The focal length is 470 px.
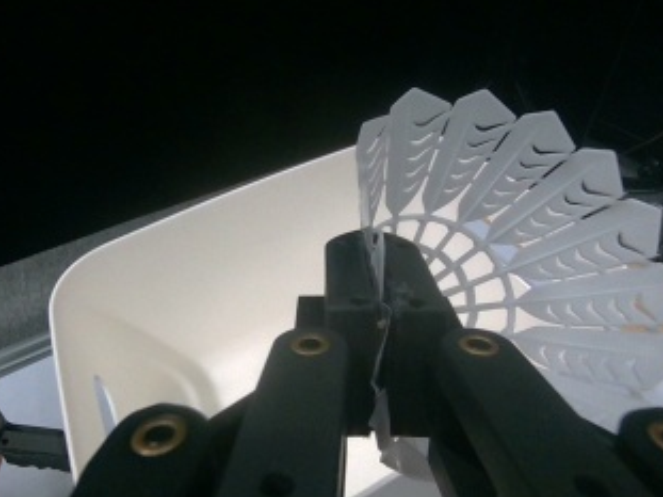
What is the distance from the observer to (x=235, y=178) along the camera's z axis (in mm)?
1385

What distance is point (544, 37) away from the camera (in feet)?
4.059

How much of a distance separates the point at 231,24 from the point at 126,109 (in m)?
0.325

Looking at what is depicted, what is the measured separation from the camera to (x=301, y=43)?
47.96 inches

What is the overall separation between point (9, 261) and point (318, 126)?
36.50 inches

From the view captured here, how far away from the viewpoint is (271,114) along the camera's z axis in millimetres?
1306

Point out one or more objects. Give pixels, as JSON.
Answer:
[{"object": "white plastic-feathered shuttlecock", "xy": [529, 257]}]

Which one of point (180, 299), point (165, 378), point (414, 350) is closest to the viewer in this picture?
point (414, 350)

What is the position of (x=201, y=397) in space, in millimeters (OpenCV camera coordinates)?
(-97, 112, 345)

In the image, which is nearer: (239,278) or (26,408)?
(239,278)

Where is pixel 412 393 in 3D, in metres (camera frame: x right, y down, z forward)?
(0.014, 0.024, 0.078)

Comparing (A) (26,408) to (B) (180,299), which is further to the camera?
(A) (26,408)

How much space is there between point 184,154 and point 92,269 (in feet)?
3.495

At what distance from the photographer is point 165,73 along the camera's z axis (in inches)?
43.12

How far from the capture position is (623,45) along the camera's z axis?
3.709 feet

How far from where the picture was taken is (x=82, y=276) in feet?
0.832

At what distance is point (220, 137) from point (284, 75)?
9.55 inches

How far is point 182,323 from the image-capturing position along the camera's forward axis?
0.325 meters
